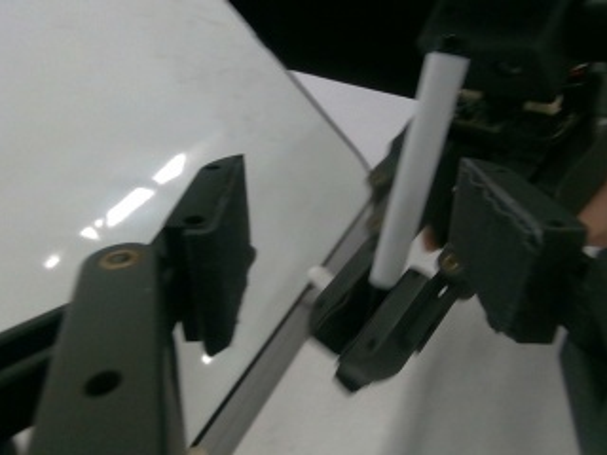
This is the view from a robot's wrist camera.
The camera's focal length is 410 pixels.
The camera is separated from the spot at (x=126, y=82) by 23.6 cm.
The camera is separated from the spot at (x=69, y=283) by 19.0 cm.
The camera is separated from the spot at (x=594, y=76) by 15.4 cm.
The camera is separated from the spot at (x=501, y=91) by 16.2 cm.
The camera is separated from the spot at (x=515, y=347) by 25.9 cm.
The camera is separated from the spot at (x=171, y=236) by 8.3 cm.
